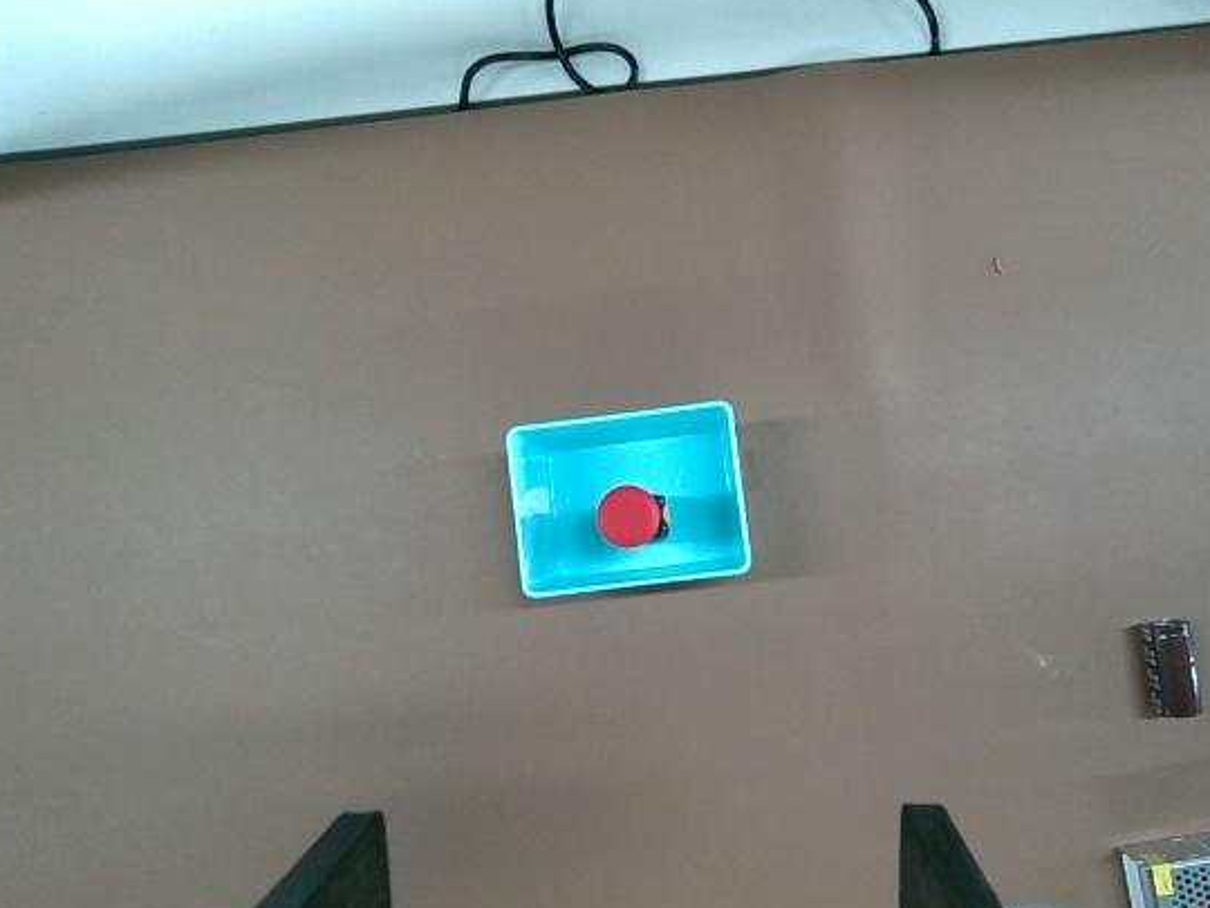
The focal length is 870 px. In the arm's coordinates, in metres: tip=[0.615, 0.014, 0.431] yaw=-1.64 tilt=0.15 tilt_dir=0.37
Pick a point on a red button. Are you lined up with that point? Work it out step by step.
Red button: pixel (630, 512)
Spot straight below the gripper: (731, 618)
Offset right in the picture ≈ -0.057 m
Offset up in the picture ≈ 0.072 m
Picture right, in the arm's axes = (cos(yaw), sin(yaw)) = (cos(-1.64), sin(-1.64)) = (-0.069, -0.998)
Picture up, in the arm's axes = (-sin(yaw), cos(yaw)) = (0.998, -0.069)
Move = offset right × picture right + offset up × picture up = -0.057 × (-0.069, -0.998) + 0.072 × (0.998, -0.069) = (0.076, 0.052) m
Goal = tip + move = (0.615, 0.014) + (0.076, 0.052) = (0.691, 0.066) m
Distance to move = √(0.076² + 0.052²) = 0.092 m
Lined up (within 0.02 m)? 0.092 ≥ 0.02, so no
